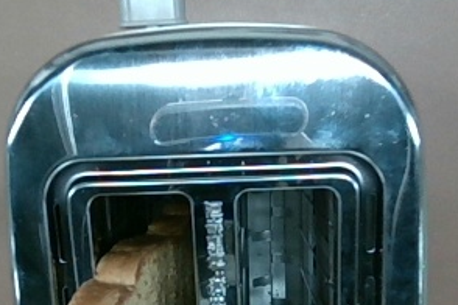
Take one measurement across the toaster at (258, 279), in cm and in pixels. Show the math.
True size ≈ 14.9 cm
Edge pixels: (14, 279), (424, 279)
Size in the image = 424 − 14 = 410 px
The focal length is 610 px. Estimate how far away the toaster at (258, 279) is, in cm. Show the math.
Distance from the camera = focal length × true size ÷ size in the image = 610 × 14.9 ÷ 410 = 22.2 cm
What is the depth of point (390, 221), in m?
0.214
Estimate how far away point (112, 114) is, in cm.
20.3
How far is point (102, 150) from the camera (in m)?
0.206
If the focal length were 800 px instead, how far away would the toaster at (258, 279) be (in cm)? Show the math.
Distance from the camera = focal length × true size ÷ size in the image = 800 × 14.9 ÷ 410 = 29.1 cm
